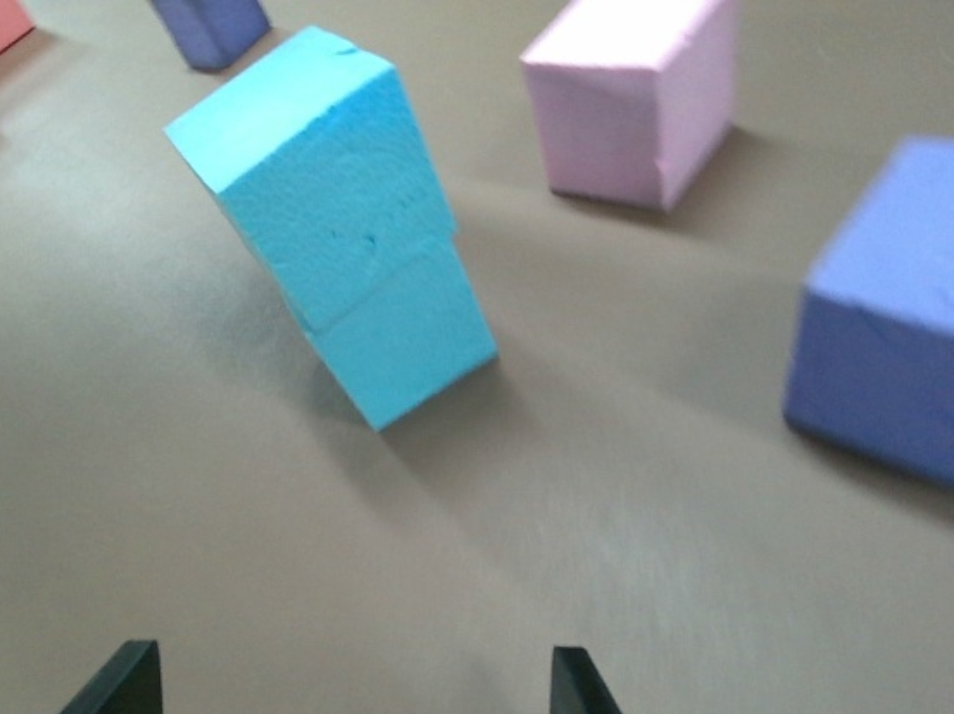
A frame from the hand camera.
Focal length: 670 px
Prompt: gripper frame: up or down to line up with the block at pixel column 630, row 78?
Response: Up.

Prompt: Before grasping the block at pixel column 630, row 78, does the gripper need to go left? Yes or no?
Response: No.

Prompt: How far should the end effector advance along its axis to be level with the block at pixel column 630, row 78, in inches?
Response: 4.1 in.

